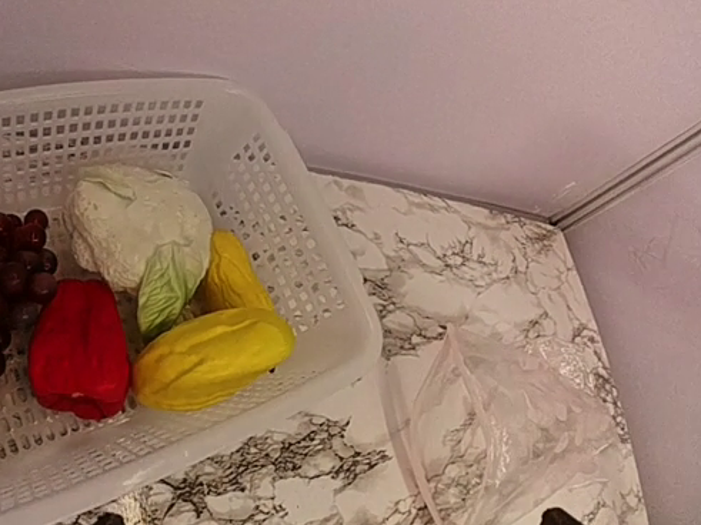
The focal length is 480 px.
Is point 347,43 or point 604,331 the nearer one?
point 347,43

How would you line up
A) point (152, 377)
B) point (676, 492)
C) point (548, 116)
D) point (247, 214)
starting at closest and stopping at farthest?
point (152, 377) < point (247, 214) < point (548, 116) < point (676, 492)

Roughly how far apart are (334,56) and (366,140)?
0.14 m

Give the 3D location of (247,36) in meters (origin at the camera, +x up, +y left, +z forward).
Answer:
(0.194, 0.085, 0.374)

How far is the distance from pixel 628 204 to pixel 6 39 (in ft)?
3.13

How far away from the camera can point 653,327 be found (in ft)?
2.46

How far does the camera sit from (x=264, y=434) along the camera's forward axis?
0.37 m

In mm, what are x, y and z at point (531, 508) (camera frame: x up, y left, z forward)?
(-295, -225, 506)

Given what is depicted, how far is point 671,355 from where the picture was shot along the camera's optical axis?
71.6cm

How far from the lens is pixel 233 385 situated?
0.992 ft

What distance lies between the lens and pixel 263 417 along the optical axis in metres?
0.27

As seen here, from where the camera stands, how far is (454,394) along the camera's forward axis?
20.23 inches

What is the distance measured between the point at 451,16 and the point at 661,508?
2.845ft

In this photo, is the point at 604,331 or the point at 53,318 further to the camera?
the point at 604,331

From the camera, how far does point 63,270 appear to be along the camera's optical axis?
1.075ft

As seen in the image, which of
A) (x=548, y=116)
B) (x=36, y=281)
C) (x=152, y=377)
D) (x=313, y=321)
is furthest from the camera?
(x=548, y=116)

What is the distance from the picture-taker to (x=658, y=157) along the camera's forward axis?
2.414 ft

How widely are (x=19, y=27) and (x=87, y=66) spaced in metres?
0.07

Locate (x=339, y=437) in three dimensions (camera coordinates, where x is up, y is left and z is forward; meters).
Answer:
(-0.155, 0.009, 0.408)

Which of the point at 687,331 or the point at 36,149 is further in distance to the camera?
the point at 687,331

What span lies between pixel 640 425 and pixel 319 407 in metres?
0.68

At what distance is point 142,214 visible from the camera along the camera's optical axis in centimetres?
30.4

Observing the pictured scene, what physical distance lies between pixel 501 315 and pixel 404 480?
0.29 meters
